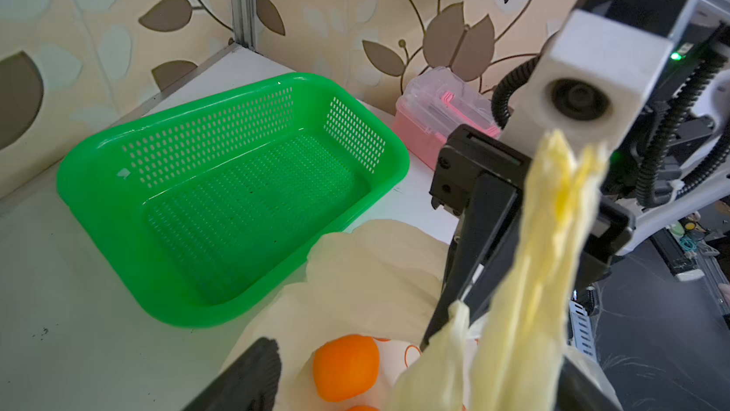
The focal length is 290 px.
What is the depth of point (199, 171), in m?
0.445
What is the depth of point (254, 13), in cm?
67.7
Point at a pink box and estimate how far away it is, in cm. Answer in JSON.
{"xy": [439, 102], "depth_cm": 56.4}
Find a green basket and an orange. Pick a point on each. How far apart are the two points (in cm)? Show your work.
Green basket: pixel (205, 192), depth ≈ 43.5 cm
Orange: pixel (352, 379), depth ≈ 30.1 cm
Offset across the image ≈ 29.9 cm
Depth offset = 43.5 - 30.1 = 13.4 cm
Total distance = √(offset across the image² + depth offset²) = √(29.9² + 13.4²) = 32.8 cm
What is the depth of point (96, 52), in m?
0.415
